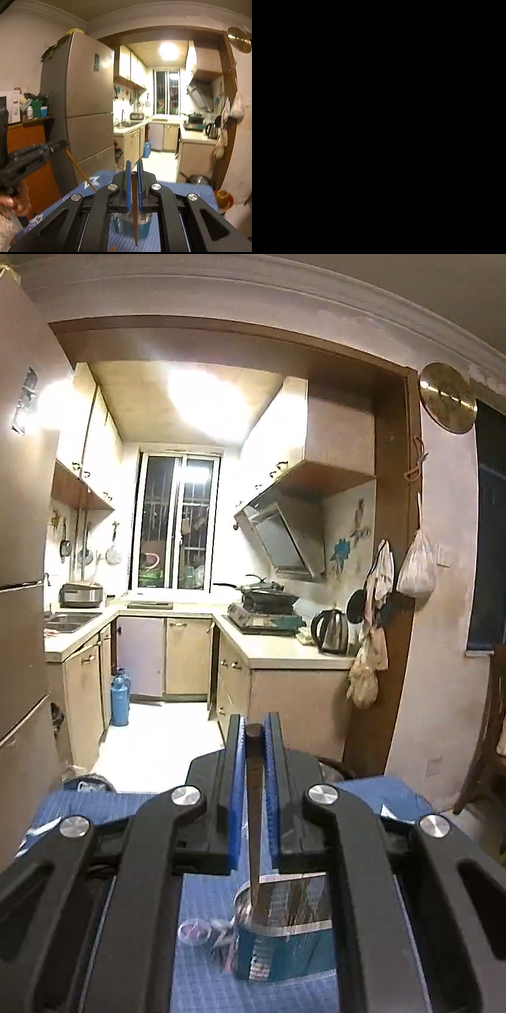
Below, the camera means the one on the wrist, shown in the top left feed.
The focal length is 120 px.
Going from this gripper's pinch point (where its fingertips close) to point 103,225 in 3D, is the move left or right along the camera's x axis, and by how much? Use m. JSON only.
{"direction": "left", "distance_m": 0.021}

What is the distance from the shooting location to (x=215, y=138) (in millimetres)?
1257

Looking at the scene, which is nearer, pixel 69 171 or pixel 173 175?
pixel 69 171

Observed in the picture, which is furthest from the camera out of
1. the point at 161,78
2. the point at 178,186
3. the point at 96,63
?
the point at 161,78

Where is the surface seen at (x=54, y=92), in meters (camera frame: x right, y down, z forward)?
(-0.595, -0.287, 0.843)

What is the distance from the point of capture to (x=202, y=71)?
46.26 inches

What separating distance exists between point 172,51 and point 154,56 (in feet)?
1.609

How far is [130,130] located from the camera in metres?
1.925

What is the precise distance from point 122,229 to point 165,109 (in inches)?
133.27

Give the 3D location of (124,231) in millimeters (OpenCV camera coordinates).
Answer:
(-13, 365, 297)

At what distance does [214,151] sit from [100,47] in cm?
174.9

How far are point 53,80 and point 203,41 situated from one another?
69.79 inches

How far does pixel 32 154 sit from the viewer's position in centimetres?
13.0

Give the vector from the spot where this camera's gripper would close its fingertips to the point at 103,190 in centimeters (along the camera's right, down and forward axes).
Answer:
(-2.5, 0.2, -5.4)

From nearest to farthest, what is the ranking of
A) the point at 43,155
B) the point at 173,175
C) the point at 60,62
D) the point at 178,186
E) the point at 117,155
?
1. the point at 43,155
2. the point at 178,186
3. the point at 60,62
4. the point at 117,155
5. the point at 173,175

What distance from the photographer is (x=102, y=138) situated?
1132 millimetres

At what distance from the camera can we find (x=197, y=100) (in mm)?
2192

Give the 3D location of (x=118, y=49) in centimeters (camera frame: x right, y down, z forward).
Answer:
(-14.5, -130.5, 171.7)

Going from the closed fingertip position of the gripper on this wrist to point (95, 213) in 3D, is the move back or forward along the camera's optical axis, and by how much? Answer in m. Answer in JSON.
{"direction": "back", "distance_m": 0.074}

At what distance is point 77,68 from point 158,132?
2.521 m

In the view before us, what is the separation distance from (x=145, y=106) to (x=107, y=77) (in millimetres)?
2414

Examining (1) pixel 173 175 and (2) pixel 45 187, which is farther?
(1) pixel 173 175

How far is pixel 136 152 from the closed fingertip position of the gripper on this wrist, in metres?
2.200

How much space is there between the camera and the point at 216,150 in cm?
105.9

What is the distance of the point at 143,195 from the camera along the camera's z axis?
0.237 ft

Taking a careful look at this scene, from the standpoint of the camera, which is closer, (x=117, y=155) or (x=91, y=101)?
(x=91, y=101)

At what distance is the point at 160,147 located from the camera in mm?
2989
